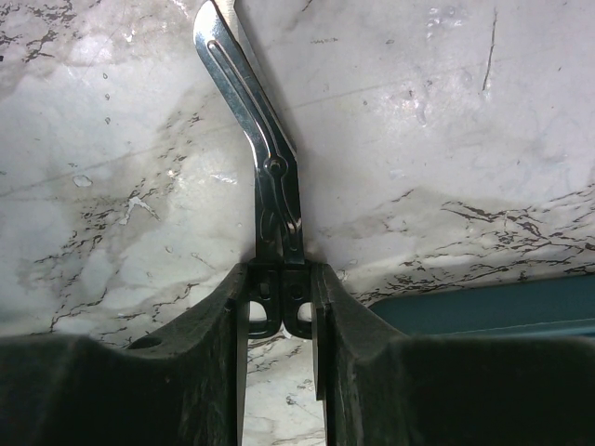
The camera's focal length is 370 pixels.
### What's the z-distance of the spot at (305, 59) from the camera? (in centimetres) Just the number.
10.2

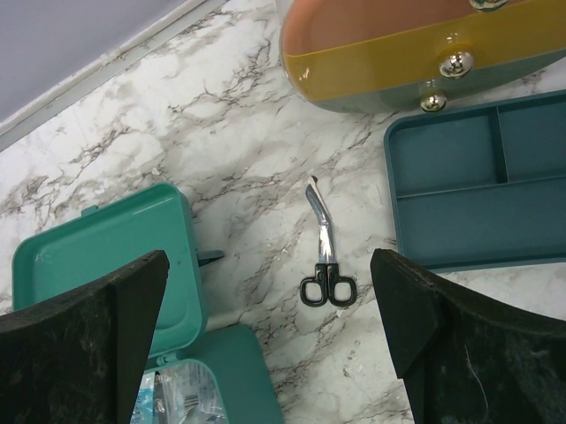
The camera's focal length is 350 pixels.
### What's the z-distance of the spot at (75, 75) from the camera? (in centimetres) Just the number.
47.8

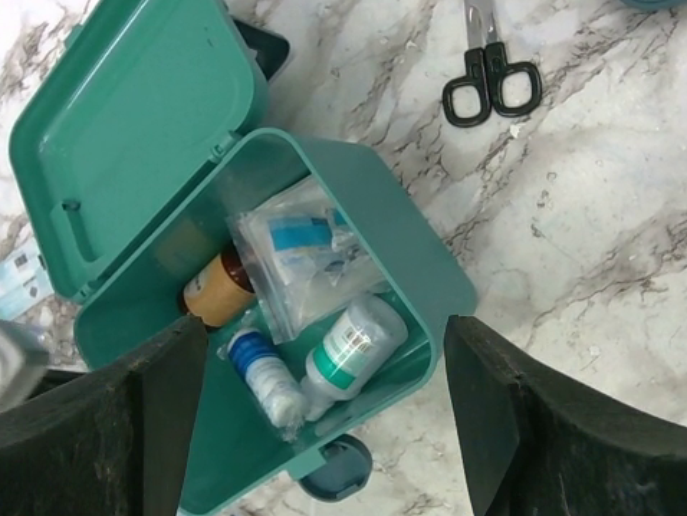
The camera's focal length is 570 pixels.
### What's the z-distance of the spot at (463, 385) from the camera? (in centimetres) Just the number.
12.9

